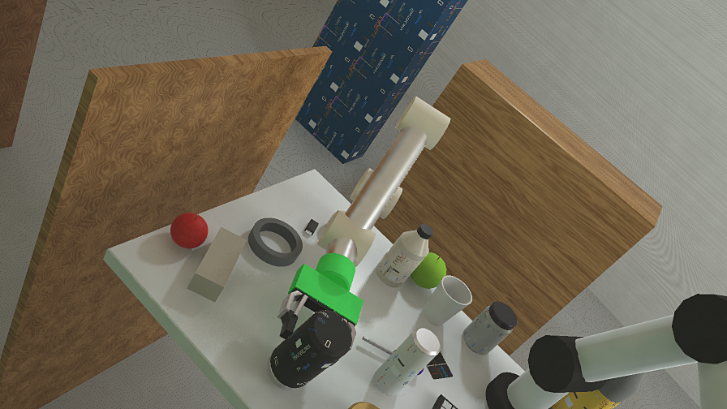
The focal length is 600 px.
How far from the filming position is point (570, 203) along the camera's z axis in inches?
85.34

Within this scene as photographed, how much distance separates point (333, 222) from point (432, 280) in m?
0.308

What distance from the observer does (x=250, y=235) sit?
1.119 metres

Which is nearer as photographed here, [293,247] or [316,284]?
[316,284]

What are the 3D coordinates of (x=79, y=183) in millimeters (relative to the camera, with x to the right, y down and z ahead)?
(-461, -34, 972)

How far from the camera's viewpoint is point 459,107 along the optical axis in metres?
2.286

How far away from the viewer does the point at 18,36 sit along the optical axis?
1.769m

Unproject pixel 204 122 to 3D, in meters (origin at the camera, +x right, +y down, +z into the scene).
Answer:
(-0.298, -0.153, 1.128)

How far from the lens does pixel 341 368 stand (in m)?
1.016

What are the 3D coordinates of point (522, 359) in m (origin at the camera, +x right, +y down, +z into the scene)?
(0.713, 0.698, 2.693)

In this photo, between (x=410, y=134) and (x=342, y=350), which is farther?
(x=410, y=134)

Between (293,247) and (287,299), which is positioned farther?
(293,247)

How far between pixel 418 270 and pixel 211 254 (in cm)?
45.4

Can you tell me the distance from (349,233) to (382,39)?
6.307ft

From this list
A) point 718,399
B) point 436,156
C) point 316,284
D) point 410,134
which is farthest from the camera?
point 436,156

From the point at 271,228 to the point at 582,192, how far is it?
53.80 inches

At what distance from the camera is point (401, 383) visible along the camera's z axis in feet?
3.284

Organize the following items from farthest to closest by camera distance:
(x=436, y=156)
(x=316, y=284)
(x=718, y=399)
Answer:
(x=436, y=156) > (x=316, y=284) > (x=718, y=399)

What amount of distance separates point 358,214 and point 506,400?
0.447 meters

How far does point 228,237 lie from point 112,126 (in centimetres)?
26.2

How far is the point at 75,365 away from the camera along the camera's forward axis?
1495 millimetres

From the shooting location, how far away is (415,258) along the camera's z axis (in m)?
1.192

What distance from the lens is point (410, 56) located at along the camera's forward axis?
2.740 m
